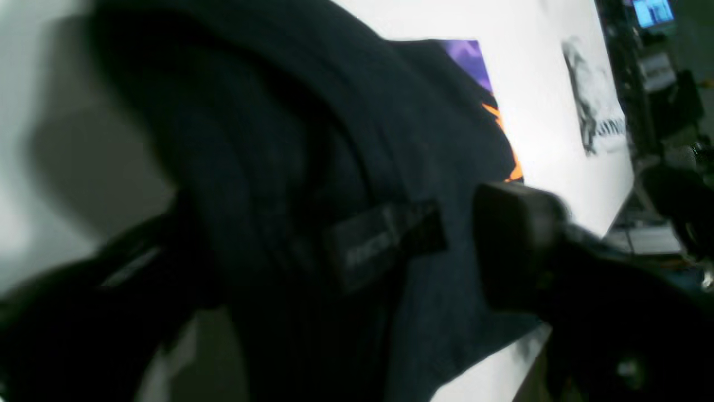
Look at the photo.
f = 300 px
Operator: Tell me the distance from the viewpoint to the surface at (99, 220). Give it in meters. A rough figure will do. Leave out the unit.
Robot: 0.08
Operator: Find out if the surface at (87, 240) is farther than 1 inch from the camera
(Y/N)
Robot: Y
